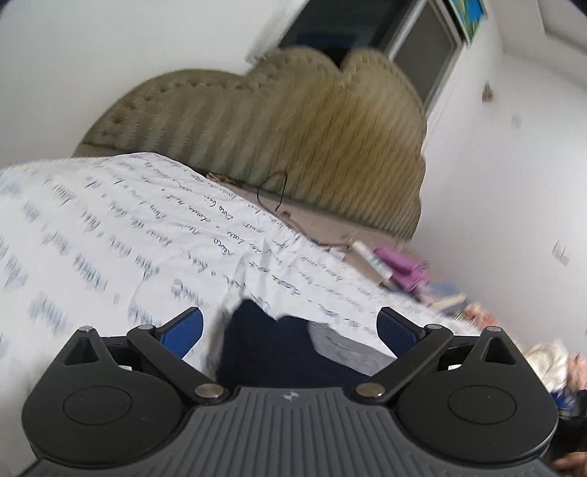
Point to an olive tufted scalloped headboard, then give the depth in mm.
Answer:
(294,147), 952 mm

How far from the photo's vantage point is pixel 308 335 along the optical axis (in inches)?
12.74

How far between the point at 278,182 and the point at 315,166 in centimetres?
17.2

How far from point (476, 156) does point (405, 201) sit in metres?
0.84

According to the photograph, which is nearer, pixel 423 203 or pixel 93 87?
pixel 93 87

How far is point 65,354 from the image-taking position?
0.209ft

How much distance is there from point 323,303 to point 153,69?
0.73 metres

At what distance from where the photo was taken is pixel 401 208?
1.67 m

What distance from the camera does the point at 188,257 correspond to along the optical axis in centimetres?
33.6

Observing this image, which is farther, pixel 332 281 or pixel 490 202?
pixel 490 202

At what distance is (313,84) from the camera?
2.741 feet

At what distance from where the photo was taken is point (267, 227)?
0.55m

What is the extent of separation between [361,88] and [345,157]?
30.7 cm

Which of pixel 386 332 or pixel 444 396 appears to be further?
pixel 386 332

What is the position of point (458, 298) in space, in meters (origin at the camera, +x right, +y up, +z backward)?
(0.902, -0.287, -1.262)

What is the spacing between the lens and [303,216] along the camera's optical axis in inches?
40.57

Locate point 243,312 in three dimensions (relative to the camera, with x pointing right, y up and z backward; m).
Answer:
(-0.052, -0.075, -0.295)

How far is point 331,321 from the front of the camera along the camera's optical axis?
38.2 cm
